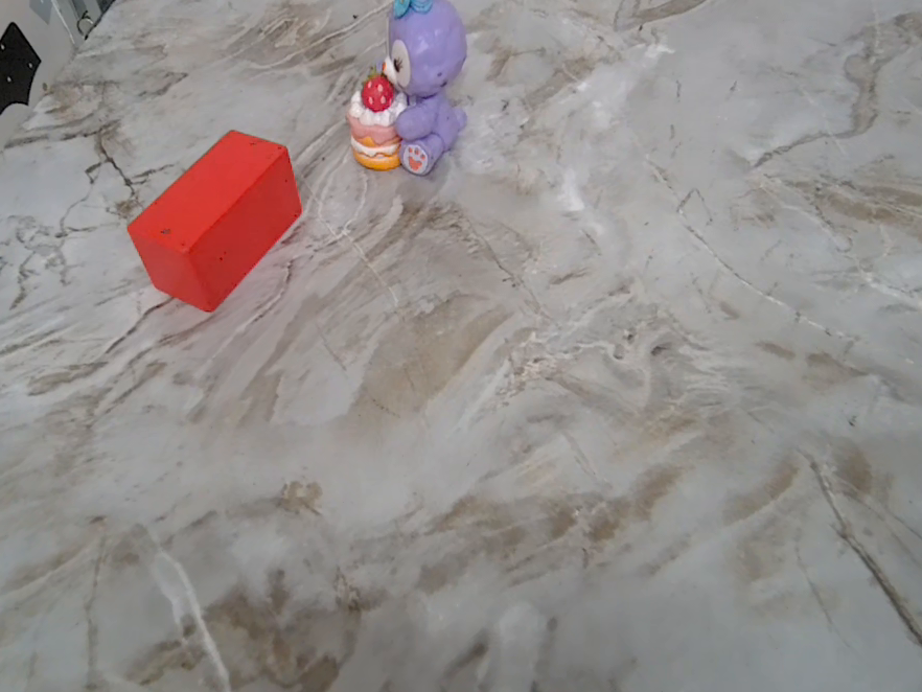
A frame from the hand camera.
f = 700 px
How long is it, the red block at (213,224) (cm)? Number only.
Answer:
6.4
